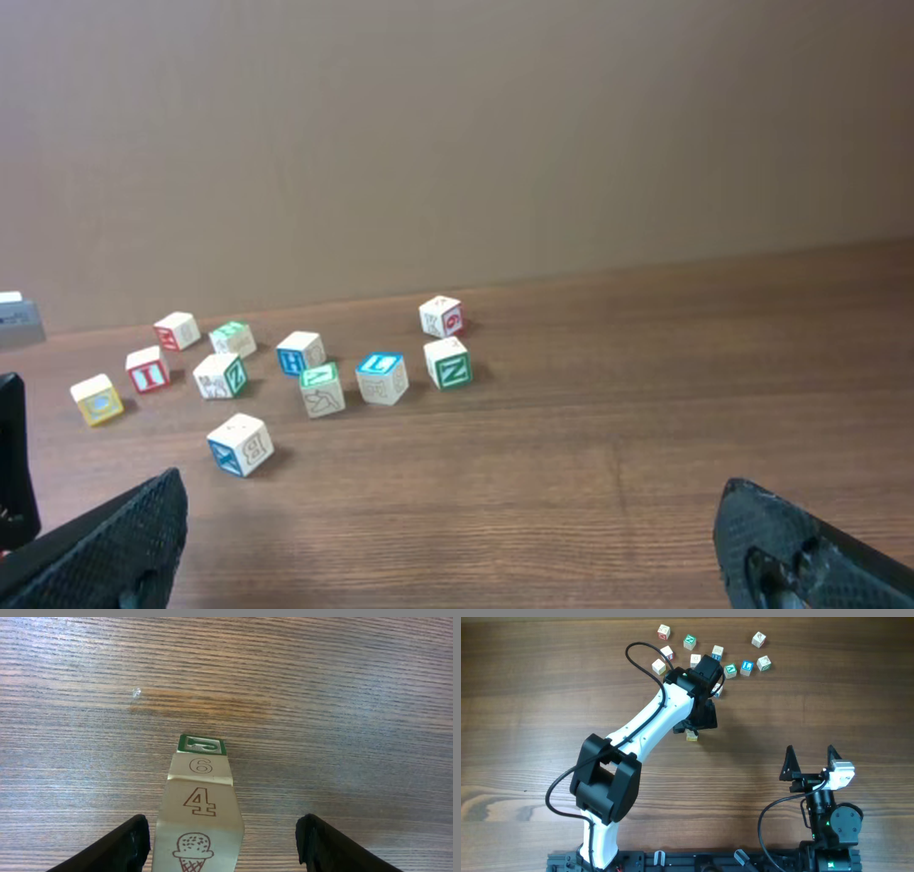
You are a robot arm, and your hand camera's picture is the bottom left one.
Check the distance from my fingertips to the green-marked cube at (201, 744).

64 mm.

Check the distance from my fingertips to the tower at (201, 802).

15 mm.

